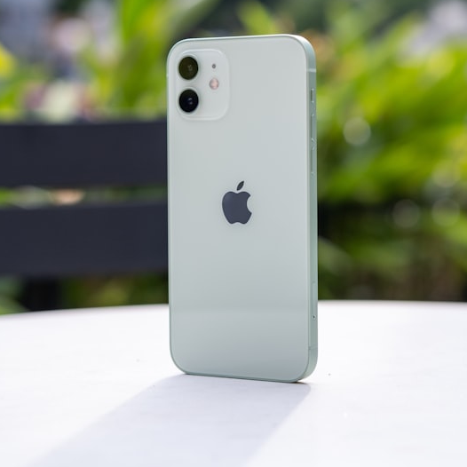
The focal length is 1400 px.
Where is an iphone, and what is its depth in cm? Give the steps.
Pixel: (241, 208)
Edges: (241, 37), (244, 375)
Apparent span = sqrt((244 - 241)^2 + (375 - 37)^2) = 338 px
True span ≈ 14.6 cm
Depth = focal length * true span / apparent span = 1400 * 14.6 / 338 = 60.5 cm
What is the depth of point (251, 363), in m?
0.598
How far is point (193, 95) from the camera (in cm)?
60.9
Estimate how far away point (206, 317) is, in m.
0.603
